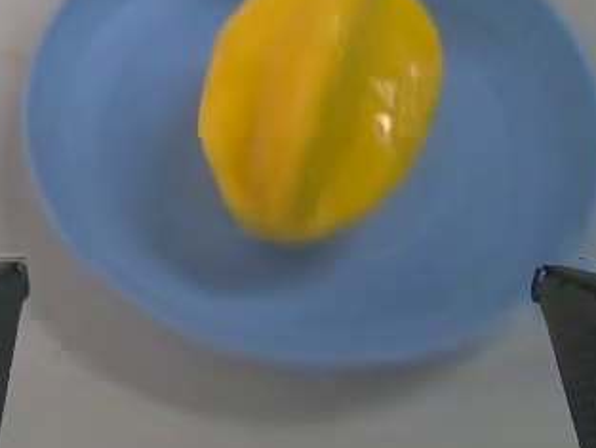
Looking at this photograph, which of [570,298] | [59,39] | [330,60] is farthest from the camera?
[59,39]

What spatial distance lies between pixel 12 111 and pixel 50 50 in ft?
0.086

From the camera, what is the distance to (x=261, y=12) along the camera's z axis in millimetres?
225

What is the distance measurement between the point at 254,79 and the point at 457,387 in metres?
0.105

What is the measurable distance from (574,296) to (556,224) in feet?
0.508

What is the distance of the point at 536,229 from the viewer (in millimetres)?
245

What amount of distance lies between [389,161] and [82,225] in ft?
0.305

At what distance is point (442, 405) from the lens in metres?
0.217

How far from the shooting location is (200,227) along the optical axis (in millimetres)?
235

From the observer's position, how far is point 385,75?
21.9 cm

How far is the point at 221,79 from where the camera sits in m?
0.216

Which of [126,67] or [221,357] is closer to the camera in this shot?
[221,357]

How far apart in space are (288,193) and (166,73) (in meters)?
0.090

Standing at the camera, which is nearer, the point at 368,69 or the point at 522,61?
the point at 368,69

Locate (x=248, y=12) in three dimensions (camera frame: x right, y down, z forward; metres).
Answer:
(-0.015, -0.063, 0.226)

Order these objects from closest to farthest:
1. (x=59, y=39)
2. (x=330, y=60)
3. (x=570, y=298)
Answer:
(x=570, y=298) → (x=330, y=60) → (x=59, y=39)

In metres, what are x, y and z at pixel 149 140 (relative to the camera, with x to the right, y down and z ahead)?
(-0.050, -0.028, 0.250)

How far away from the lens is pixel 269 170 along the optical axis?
0.203 meters

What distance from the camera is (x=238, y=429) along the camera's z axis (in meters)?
0.208

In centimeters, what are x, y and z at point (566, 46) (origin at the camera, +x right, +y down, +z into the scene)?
(9.0, -6.0, 26.5)

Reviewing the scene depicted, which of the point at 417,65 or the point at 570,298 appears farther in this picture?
the point at 417,65

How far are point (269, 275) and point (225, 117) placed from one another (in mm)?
50

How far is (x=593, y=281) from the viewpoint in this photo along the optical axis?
9.5 cm
